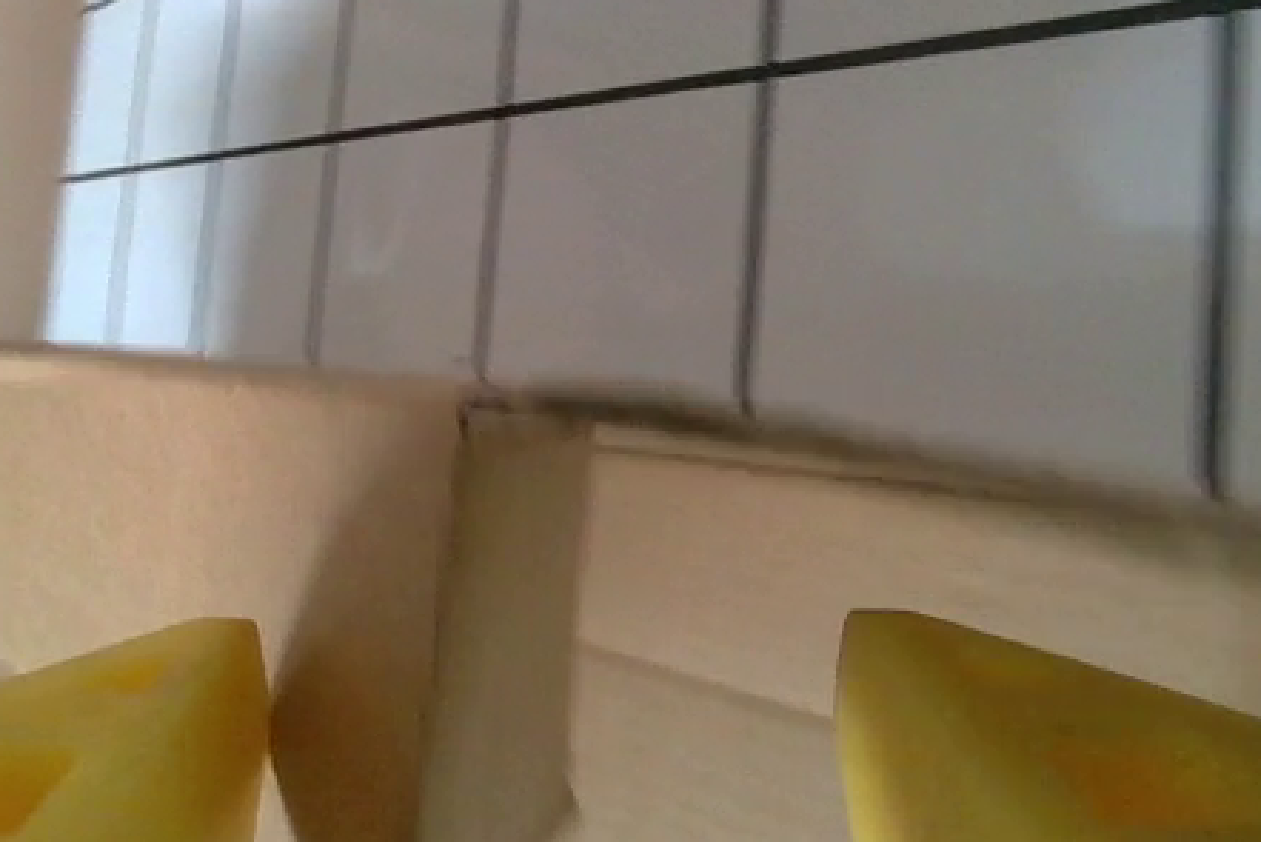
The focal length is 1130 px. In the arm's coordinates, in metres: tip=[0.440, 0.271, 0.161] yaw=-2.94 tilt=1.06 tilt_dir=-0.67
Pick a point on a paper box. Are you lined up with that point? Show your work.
Paper box: pixel (184, 478)
Where the gripper would land if it went straight down: (551, 676)
Gap right in the image ≈ -0.037 m
Gap up in the image ≈ 0.019 m
Image right, in the arm's axes = (cos(yaw), sin(yaw)) = (cos(-2.94), sin(-2.94)) = (-0.980, -0.200)
Image up, in the arm's axes = (-sin(yaw), cos(yaw)) = (0.200, -0.980)
Move = gap right * image right + gap up * image up = -0.037 * (-0.980, -0.200) + 0.019 * (0.200, -0.980) = (0.040, -0.011) m
Target = tip + move = (0.440, 0.271) + (0.040, -0.011) = (0.480, 0.260) m
Distance to move = sqrt(0.040^2 + (-0.011)^2) = 0.041 m
Lined up (within 0.02 m)? 0.041 >= 0.02, so no
